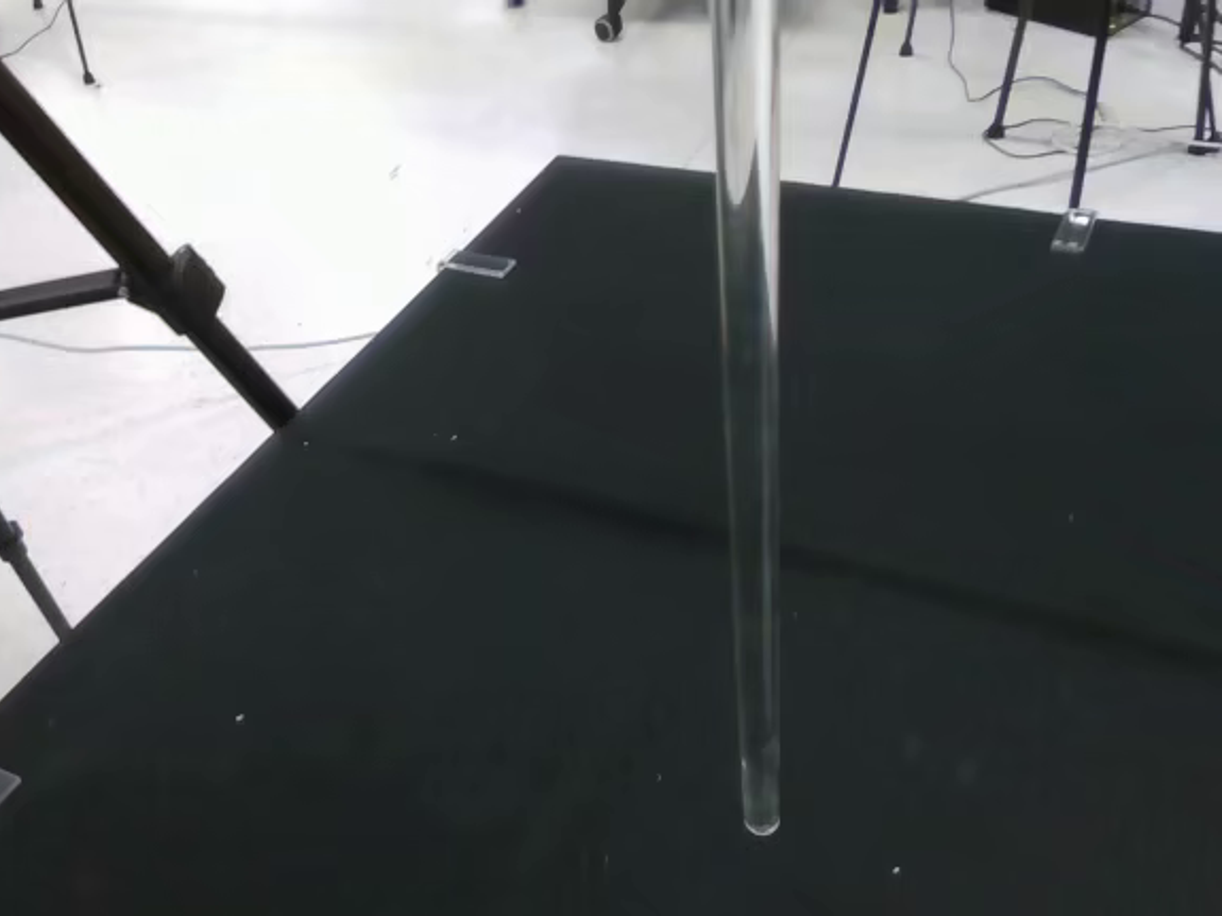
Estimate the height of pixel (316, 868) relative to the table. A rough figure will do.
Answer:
approx. 0.00 m
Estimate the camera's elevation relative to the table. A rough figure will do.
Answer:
approx. 0.40 m
